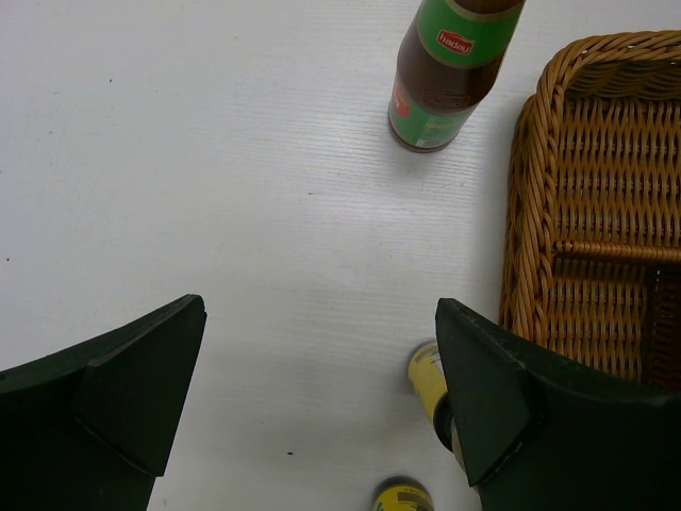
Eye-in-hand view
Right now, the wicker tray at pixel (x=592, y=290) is 235 mm from the gripper tips.
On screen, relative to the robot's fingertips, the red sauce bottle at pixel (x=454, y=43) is higher.
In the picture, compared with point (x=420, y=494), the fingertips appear higher.
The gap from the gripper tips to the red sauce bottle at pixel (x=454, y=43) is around 118 mm.
